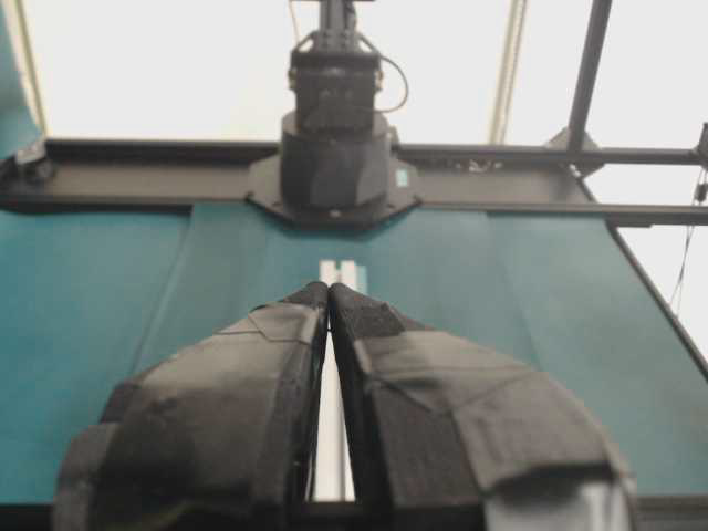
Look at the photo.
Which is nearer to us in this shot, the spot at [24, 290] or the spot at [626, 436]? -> The spot at [626, 436].
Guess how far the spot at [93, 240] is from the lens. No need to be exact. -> Roughly 69 cm.
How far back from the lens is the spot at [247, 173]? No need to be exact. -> Roughly 77 cm.
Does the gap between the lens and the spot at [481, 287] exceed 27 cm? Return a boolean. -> True
